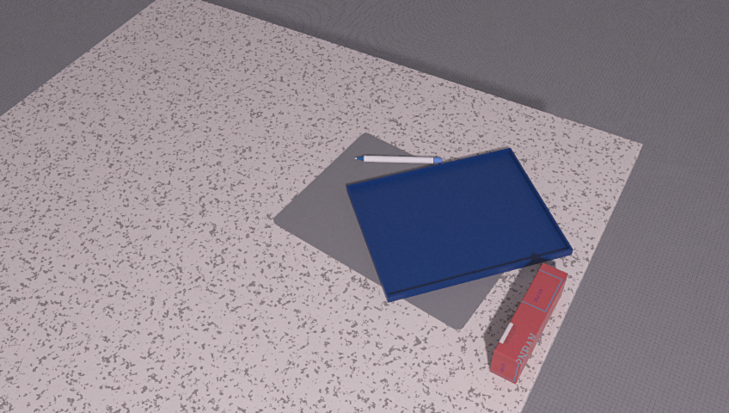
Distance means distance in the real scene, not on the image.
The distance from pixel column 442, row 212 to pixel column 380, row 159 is 12.3 cm.
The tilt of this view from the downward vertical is 41°.
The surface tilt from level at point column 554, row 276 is 0°.
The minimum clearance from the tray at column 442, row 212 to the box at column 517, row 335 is 2.7 cm.
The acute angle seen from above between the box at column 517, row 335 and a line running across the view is 58°.
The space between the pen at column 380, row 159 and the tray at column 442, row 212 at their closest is 0.7 cm.
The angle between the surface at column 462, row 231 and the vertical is 90°.
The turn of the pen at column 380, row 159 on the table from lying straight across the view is 4°.
